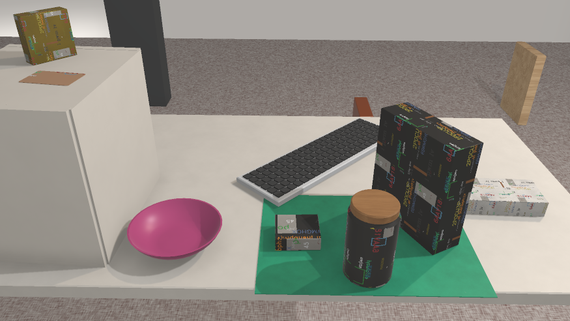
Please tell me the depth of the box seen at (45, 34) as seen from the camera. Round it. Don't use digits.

eighty-one centimetres

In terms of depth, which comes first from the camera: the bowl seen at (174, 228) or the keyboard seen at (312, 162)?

the bowl

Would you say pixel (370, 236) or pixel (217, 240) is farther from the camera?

pixel (217, 240)

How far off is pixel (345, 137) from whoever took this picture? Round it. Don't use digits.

one hundred sixteen centimetres

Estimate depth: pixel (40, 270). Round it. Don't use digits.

seventy-eight centimetres

